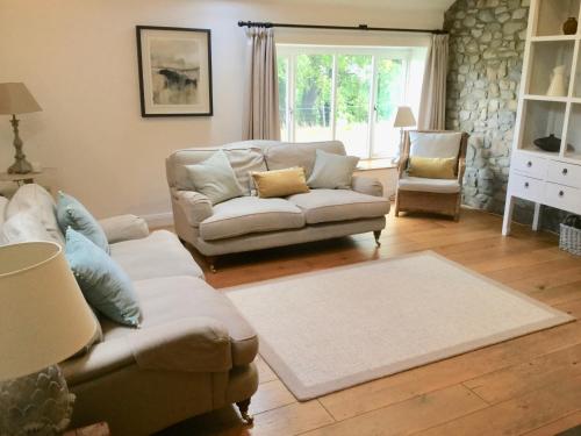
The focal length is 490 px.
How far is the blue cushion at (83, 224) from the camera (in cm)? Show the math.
Edge pixels: (56, 195), (109, 252)
Physical size ~ 41.6 cm
Apparent size = sqrt((109 - 56)**2 + (252 - 195)**2) = 78 px
Depth = focal length * physical size / apparent size = 490 * 41.6 / 78 = 261.3 cm
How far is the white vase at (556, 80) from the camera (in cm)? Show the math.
Edge pixels: (558, 65), (555, 96)
Physical size ~ 27.6 cm
Apparent size = sqrt((558 - 555)**2 + (96 - 65)**2) = 31 px
Depth = focal length * physical size / apparent size = 490 * 27.6 / 31 = 436.3 cm
